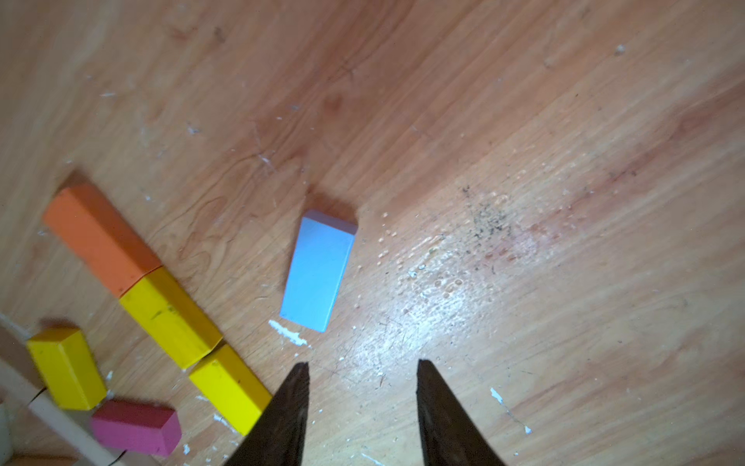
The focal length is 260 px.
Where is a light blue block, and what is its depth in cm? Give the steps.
Location: (327, 233)
Endpoints: (299, 324), (332, 217)
Size in pixels = sqrt((332 - 299)^2 + (324 - 217)^2) = 112 px
Physical size: about 6.3 cm
Depth = focal length * physical size / size in pixels = 260 * 6.3 / 112 = 14.6 cm
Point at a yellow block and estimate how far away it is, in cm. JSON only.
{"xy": [156, 301], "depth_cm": 16.2}
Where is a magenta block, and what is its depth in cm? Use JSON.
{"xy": [138, 428], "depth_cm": 19.9}
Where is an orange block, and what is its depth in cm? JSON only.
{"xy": [81, 216], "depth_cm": 15.2}
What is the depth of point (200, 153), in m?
0.15
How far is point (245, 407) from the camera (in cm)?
17.9
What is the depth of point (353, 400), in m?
0.18
